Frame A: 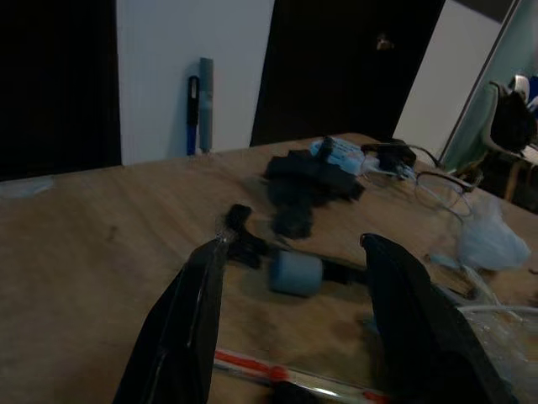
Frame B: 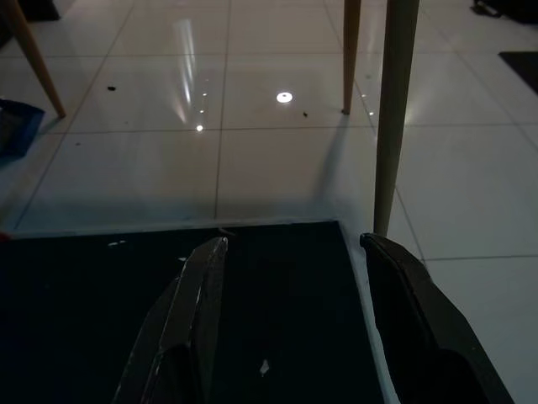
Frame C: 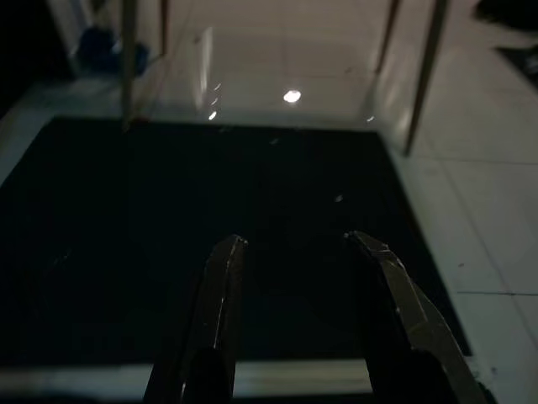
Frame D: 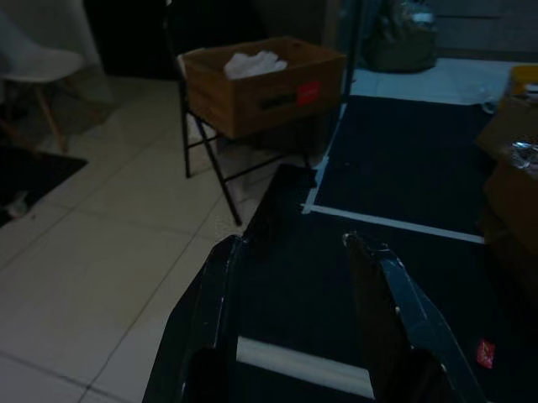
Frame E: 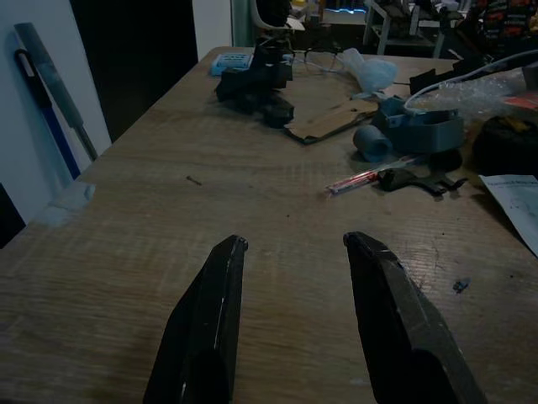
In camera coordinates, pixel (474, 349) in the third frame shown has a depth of 85.7 cm.
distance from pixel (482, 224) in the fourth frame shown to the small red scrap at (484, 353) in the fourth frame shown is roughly 48.6 cm
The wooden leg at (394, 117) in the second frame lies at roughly 64.3 cm from the camera.
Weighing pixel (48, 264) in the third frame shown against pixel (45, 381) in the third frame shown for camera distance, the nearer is pixel (45, 381) in the third frame shown.
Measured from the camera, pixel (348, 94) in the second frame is 125.7 cm away.
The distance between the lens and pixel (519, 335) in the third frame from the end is 89.1 cm.
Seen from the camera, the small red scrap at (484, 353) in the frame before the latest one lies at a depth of 87.7 cm.
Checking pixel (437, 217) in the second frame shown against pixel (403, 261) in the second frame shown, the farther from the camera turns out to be pixel (437, 217) in the second frame shown.
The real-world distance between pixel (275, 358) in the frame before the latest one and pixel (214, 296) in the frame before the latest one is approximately 89.1 cm.
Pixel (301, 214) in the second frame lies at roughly 102.0 cm from the camera.
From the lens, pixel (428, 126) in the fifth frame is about 33.4 cm away.
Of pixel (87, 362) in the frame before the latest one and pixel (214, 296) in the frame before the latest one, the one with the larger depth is pixel (87, 362) in the frame before the latest one.
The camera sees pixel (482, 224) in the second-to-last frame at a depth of 120.0 cm.
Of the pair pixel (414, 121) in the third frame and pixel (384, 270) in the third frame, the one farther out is pixel (414, 121) in the third frame.
